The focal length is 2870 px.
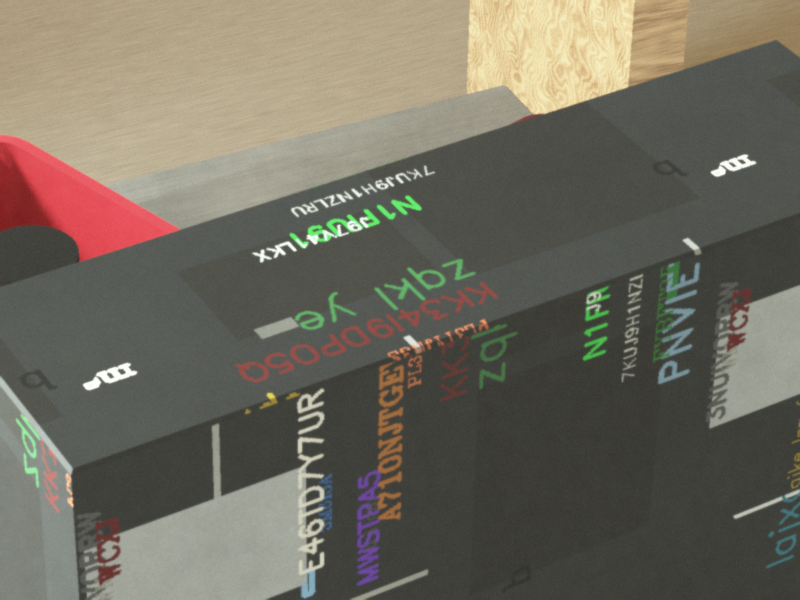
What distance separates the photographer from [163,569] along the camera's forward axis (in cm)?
53.4

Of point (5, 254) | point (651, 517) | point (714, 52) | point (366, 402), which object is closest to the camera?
point (366, 402)

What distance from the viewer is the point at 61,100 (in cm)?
277.5

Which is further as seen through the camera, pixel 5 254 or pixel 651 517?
pixel 5 254

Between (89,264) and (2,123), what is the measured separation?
7.251 ft

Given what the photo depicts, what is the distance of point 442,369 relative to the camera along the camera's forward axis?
1.790 feet

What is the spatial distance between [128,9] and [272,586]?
7.879ft

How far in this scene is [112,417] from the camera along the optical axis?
0.521 m

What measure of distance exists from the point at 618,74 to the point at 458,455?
1849 mm

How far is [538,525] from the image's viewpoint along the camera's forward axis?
58.5cm

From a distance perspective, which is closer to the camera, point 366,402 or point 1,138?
point 366,402

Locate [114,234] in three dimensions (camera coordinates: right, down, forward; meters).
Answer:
(-0.102, -0.024, 1.031)

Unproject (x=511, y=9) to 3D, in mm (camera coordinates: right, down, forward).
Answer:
(99, -258, 2547)

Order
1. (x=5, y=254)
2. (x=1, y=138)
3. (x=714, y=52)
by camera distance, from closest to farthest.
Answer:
(x=5, y=254), (x=1, y=138), (x=714, y=52)

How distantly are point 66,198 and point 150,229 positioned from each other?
46 mm

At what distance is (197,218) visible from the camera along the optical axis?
1107mm

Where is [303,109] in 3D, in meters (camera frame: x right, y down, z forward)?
(-0.093, -0.184, 2.769)

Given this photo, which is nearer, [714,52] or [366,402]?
[366,402]

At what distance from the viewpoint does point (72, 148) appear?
2.708 m

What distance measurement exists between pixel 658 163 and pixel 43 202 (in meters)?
0.499

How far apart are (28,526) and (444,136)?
631 millimetres

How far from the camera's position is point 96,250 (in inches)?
41.10

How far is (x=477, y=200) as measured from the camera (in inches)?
22.82
